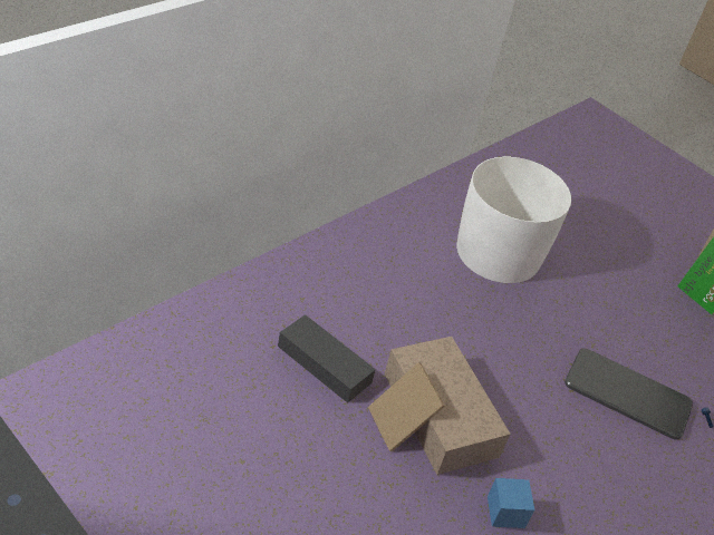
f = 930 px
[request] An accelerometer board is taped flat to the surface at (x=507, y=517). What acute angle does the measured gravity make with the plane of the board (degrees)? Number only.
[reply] 0
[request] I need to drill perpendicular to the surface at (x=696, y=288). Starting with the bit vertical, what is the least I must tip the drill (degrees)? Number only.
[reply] 72
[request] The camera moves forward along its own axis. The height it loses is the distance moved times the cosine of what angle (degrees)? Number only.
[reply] 47
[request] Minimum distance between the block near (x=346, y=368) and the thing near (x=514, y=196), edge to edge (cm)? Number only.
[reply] 23.7
